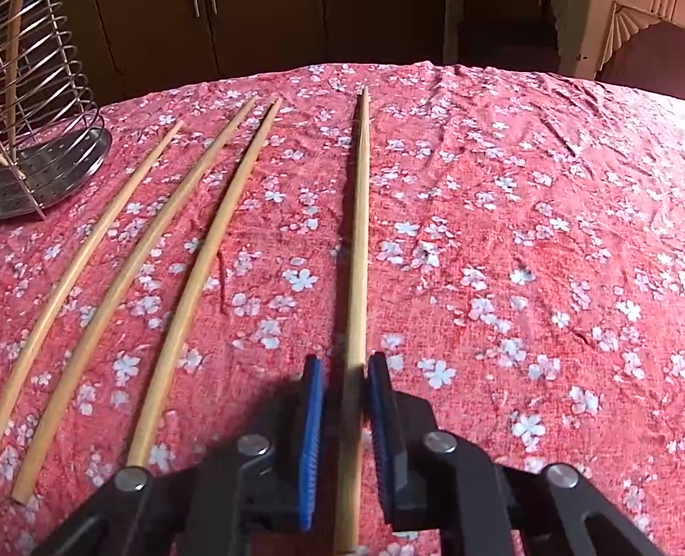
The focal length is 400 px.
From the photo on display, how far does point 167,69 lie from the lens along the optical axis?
113.8 cm

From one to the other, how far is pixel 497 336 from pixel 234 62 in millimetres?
1337

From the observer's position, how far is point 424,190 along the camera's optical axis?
18.8 centimetres

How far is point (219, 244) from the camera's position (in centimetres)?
16.7

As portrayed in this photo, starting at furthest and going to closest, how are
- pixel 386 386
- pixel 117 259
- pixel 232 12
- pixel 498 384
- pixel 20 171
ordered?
pixel 232 12
pixel 20 171
pixel 117 259
pixel 498 384
pixel 386 386

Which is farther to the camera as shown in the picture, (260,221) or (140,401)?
(260,221)

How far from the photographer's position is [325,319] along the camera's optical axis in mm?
143

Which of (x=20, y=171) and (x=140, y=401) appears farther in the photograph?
(x=20, y=171)

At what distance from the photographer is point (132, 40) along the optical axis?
102.1 centimetres

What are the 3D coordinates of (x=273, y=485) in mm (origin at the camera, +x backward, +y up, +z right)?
(-72, -42, -14)

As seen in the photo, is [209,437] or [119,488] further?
[209,437]

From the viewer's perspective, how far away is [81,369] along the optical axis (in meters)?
0.128

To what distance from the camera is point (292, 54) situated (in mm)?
1174

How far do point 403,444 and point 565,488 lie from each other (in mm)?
37

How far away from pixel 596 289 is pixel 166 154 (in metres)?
0.239

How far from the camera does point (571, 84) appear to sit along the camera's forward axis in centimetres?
28.7

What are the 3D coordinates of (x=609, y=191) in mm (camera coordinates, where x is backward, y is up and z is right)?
(-191, 50, 156)

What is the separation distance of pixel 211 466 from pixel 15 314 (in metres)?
0.154

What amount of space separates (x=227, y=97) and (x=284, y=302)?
0.618ft

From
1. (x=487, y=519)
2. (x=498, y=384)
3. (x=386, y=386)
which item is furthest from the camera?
(x=498, y=384)

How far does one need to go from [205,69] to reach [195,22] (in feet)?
0.585

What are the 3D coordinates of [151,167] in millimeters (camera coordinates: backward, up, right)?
(-210, 64, -113)

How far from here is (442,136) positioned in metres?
0.220
